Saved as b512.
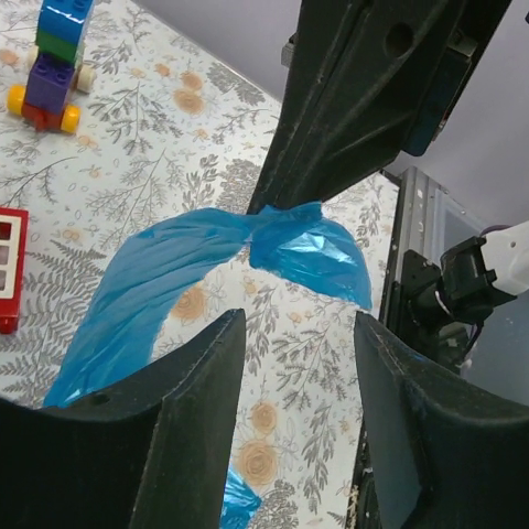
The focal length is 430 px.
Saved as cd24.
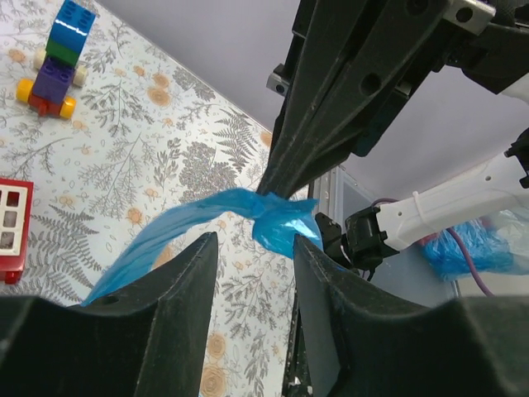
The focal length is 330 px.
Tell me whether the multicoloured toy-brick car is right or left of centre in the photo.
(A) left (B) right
A
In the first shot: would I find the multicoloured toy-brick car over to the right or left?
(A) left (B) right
A
